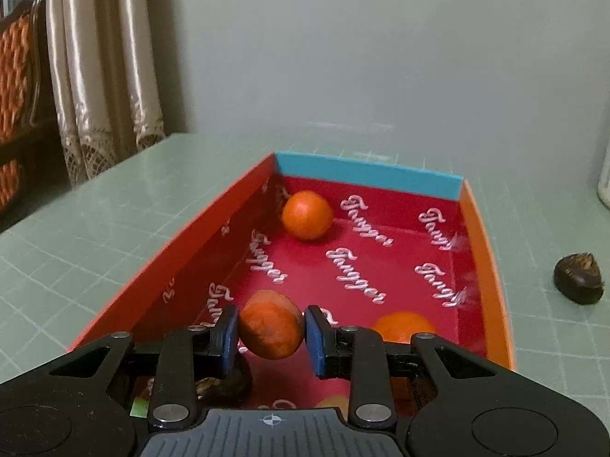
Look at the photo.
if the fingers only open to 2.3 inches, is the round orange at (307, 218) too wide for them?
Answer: No
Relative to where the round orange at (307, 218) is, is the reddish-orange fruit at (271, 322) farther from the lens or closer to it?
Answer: Closer
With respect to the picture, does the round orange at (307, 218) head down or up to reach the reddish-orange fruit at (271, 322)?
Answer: Down
